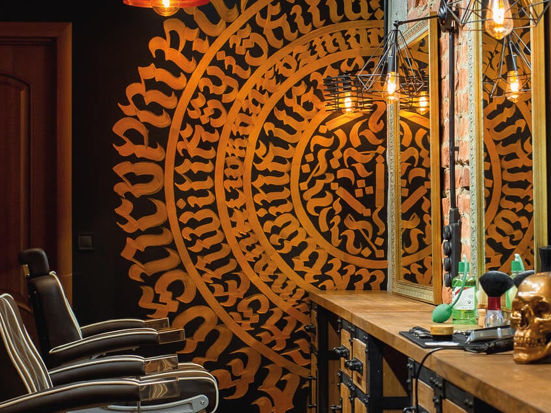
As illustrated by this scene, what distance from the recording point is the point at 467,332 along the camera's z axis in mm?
2813

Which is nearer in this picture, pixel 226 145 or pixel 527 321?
pixel 527 321

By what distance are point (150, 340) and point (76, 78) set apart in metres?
1.90

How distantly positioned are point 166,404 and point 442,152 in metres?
1.61

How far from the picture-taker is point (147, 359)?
405 cm

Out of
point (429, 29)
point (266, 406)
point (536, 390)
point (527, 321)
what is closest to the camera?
point (536, 390)

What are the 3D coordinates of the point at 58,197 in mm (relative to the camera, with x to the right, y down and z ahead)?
(-1190, -48, 5515)

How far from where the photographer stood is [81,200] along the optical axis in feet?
18.1

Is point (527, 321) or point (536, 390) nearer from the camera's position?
point (536, 390)

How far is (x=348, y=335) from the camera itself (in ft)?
13.0

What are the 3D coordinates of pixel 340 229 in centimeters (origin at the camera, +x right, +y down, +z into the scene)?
(37, 13, 553)

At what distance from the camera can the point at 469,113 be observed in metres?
3.86

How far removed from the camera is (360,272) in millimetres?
5519

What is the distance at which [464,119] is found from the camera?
394 cm

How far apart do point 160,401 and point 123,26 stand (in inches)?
95.7

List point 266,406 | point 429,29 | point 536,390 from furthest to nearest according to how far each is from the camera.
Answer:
point 266,406 > point 429,29 > point 536,390

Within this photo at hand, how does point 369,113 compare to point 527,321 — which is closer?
point 527,321

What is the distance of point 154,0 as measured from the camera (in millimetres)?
4736

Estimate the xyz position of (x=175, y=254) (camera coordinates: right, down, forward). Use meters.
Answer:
(-0.55, 0.27, 5.52)

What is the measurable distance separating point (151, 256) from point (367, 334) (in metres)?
2.24

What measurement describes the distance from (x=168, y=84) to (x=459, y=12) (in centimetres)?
206

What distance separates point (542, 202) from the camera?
295 cm

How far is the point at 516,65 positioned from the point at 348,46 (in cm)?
244
